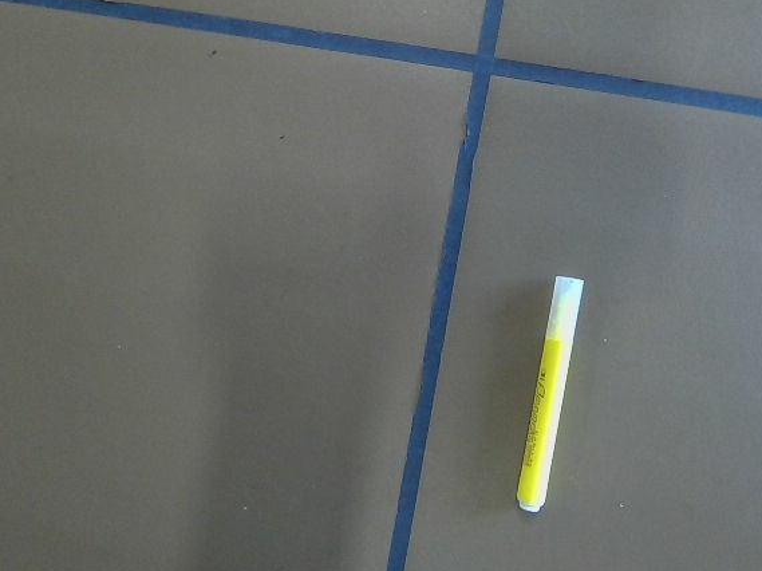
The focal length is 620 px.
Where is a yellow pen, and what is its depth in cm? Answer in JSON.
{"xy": [567, 288], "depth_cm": 34.6}
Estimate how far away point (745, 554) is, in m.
0.352
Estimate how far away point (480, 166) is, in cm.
36.0
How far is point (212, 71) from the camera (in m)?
0.367
